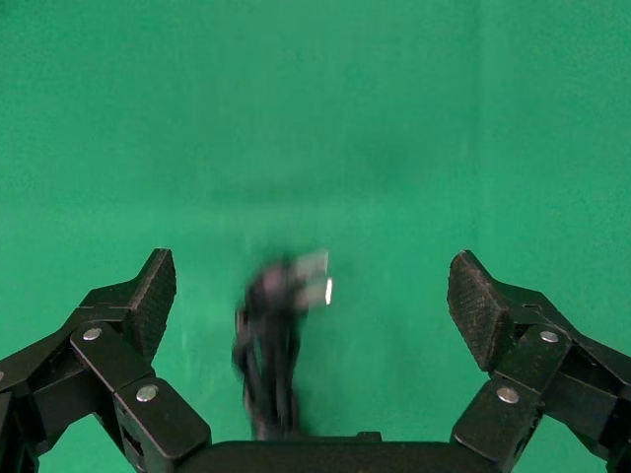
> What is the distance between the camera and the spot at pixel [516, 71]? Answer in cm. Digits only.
23
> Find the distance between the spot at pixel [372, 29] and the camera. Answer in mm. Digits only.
224
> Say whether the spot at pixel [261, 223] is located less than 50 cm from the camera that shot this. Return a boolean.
true
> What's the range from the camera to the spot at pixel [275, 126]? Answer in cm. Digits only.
23
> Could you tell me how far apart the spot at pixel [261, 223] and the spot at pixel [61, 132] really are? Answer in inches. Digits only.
5
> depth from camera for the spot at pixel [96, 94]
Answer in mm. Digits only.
225
